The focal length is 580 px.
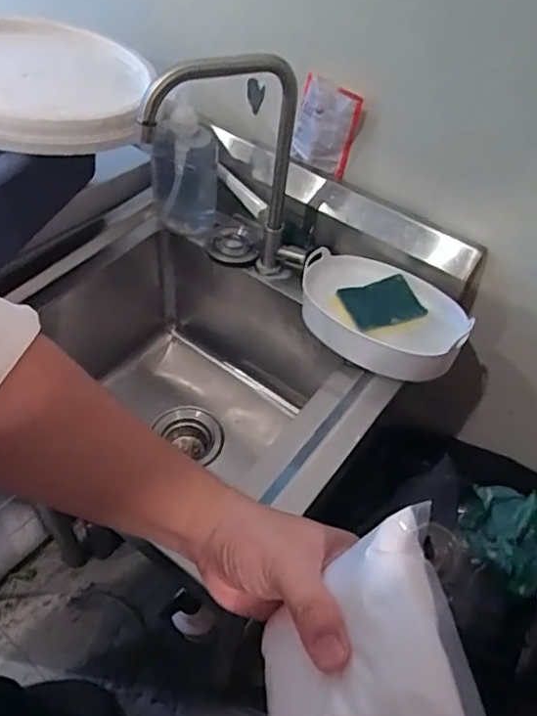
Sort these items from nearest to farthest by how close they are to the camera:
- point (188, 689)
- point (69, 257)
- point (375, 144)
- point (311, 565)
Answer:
point (311, 565) → point (375, 144) → point (69, 257) → point (188, 689)

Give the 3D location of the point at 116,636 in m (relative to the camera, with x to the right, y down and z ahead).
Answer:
(-0.314, 0.575, 1.196)

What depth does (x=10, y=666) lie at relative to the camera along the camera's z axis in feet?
3.770

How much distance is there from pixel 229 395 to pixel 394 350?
1.199 feet

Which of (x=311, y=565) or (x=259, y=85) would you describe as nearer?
(x=311, y=565)

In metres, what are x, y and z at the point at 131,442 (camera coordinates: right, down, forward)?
(-0.090, 0.055, 0.381)

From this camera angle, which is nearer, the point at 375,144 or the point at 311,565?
the point at 311,565

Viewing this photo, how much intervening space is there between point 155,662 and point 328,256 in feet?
2.943

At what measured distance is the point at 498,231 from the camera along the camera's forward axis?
679 mm

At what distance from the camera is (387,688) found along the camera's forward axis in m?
0.271

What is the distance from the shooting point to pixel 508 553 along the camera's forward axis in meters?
0.855

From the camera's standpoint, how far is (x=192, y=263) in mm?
908

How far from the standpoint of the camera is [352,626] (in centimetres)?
30.3

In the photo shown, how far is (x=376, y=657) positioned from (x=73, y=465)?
0.686ft

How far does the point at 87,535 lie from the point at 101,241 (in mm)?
719

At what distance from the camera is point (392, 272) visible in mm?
755

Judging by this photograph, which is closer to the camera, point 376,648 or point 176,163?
point 376,648

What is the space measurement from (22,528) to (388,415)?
787mm

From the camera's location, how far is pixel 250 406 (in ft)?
3.108

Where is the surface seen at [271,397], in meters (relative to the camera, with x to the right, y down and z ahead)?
(0.005, 0.064, 0.947)

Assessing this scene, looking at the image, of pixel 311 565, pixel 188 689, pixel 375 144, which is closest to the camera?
pixel 311 565

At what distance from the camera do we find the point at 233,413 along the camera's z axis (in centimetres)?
94.9

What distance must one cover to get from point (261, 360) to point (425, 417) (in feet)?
0.917
